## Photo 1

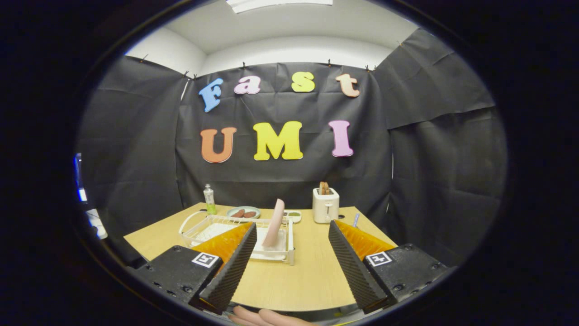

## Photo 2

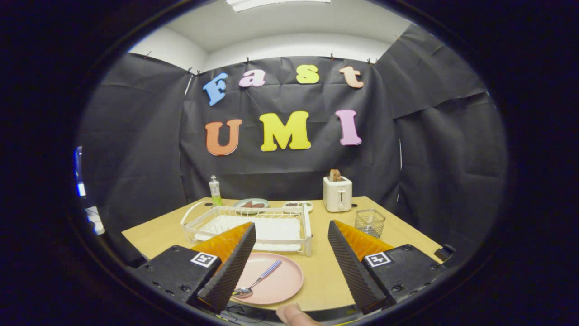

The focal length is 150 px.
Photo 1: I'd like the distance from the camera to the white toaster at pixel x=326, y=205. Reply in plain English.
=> Depth: 67.1 cm.
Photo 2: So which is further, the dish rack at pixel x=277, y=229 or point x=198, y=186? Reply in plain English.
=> Point x=198, y=186, I'd say.
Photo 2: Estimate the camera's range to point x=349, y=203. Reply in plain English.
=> About 63.8 cm.
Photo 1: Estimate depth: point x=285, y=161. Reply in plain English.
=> The camera is 103.3 cm from point x=285, y=161.
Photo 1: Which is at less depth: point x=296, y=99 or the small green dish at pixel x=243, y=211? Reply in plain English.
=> The small green dish at pixel x=243, y=211 is nearer the lens.
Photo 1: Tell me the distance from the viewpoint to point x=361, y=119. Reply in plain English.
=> 101.3 cm, roughly.
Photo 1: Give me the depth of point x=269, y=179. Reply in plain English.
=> Depth: 103.0 cm.
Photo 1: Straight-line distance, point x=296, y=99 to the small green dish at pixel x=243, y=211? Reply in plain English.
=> ~99.3 cm
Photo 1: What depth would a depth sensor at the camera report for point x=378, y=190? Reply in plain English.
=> 100.8 cm, roughly.
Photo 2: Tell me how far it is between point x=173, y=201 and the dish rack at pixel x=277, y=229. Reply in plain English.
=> The distance is about 99.5 cm.
